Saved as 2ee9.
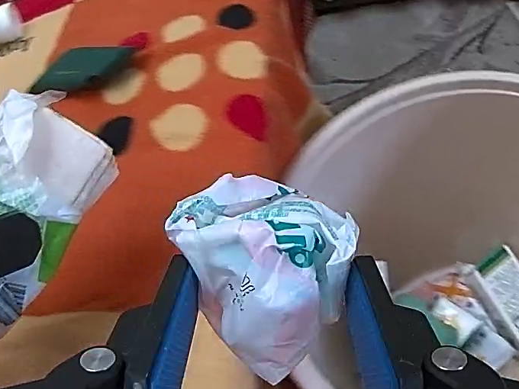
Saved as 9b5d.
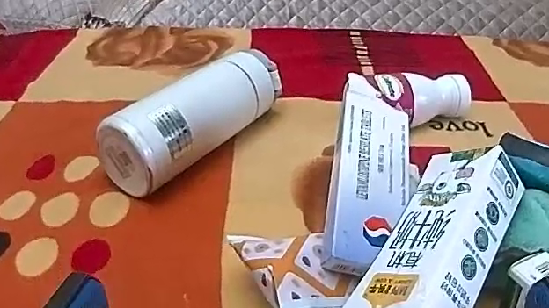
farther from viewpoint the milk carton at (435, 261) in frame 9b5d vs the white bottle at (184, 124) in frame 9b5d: The white bottle.
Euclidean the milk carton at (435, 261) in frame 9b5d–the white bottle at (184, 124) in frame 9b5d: 22.6 cm.
